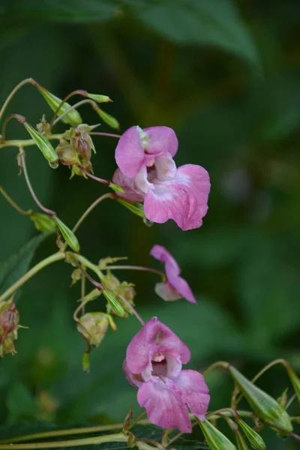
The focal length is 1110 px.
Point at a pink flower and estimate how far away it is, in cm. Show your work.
Position in the image: (165, 377)
Edge pixels: (142, 328), (190, 431)
Size in pixels = √((190 − 142)² + (431 − 328)²) = 114 px
True size ≈ 3.4 cm
Depth = focal length × true size / size in pixels = 1110 × 3.4 / 114 = 33.1 cm
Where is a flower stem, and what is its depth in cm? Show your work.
Position in the image: (31, 187)
Edge pixels: (19, 149), (52, 217)
Size in pixels = √((52 − 19)² + (217 − 149)²) = 76 px
True size ≈ 2.2 cm
Depth = focal length × true size / size in pixels = 1110 × 2.2 / 76 = 32.1 cm
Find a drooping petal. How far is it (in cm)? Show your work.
Position in the image: (180, 198)
Edge pixels: (149, 220), (208, 178)
Size in pixels = √((208 − 149)² + (220 − 178)²) = 72 px
True size ≈ 2.2 cm
Depth = focal length × true size / size in pixels = 1110 × 2.2 / 72 = 33.9 cm
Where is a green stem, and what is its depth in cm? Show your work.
Position in the image: (136, 268)
Edge pixels: (107, 265), (164, 274)
Size in pixels = √((164 − 107)² + (274 − 265)²) = 58 px
True size ≈ 1.8 cm
Depth = focal length × true size / size in pixels = 1110 × 1.8 / 58 = 34.4 cm
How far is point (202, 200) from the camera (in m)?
0.341
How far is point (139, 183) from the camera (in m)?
0.342
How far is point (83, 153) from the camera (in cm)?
32.6
